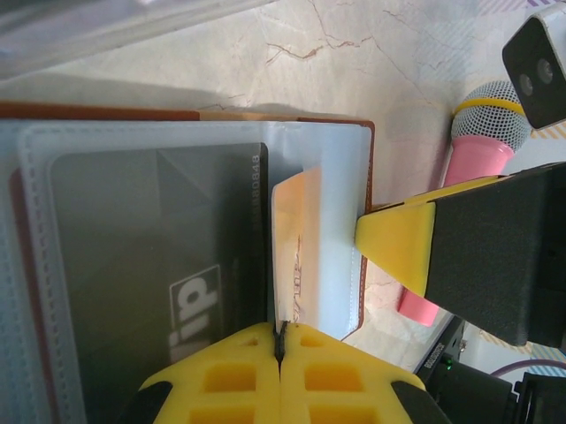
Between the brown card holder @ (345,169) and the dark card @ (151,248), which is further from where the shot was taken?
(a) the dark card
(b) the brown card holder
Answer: (b)
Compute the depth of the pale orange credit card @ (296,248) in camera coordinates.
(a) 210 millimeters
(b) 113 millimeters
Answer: (b)
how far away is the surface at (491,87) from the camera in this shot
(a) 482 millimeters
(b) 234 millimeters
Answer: (b)
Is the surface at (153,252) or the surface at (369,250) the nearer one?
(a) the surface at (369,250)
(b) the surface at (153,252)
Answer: (b)
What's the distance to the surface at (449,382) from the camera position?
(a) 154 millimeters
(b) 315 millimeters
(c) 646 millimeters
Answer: (b)
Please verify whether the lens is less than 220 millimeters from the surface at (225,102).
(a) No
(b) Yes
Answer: (b)
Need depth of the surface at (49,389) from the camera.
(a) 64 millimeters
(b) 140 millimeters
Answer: (a)
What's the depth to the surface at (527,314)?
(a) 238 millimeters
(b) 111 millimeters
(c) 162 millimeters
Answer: (b)
